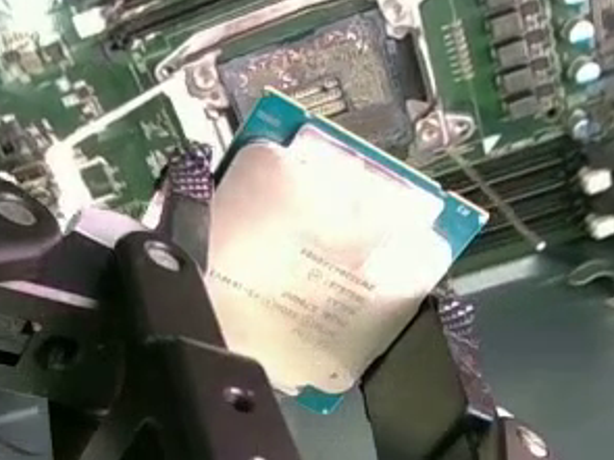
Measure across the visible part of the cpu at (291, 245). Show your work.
Real size ~ 4.2 cm
Edges: (210, 196), (410, 317)
Size in pixels = sqrt((410 - 210)**2 + (317 - 196)**2) = 234 px
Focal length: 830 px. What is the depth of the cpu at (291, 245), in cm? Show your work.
Depth = focal length * real size / size in pixels = 830 * 4.2 / 234 = 14.9 cm
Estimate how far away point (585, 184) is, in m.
0.298
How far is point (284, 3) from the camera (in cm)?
27.9
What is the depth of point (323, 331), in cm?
15.2
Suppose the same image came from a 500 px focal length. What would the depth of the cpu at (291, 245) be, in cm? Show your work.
Depth = focal length * real size / size in pixels = 500 * 4.2 / 234 = 9.0 cm
